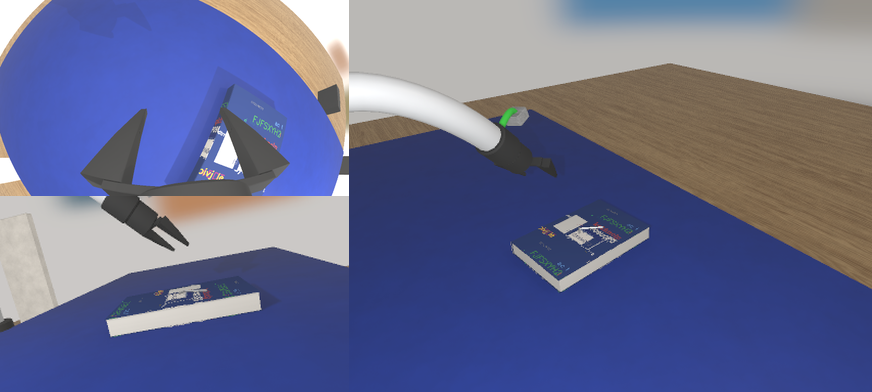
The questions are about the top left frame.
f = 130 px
From the point at (222,94) to the book near (220,145) it is 10.7 cm.
Looking through the camera, the book near (220,145) is about 20.8 cm away.
In this image, the depth of the point at (279,89) is roughly 28.8 cm.
